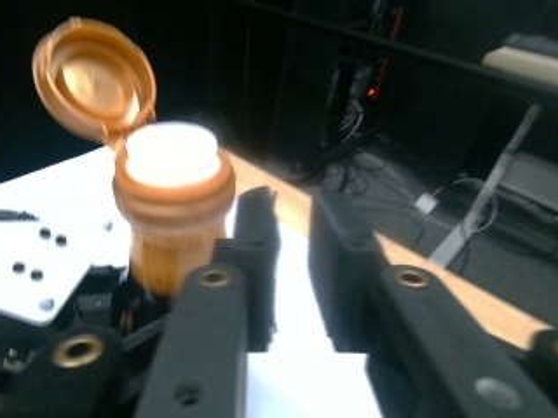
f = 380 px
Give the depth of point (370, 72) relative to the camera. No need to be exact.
1.8 m

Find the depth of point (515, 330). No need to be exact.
0.4 m

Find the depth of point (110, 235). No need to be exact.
0.2 m

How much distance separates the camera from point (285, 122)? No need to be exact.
1.5 m

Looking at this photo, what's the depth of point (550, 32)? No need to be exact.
1.5 m

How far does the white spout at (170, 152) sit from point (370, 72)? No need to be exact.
1.9 m

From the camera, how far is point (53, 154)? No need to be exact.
1.0 m

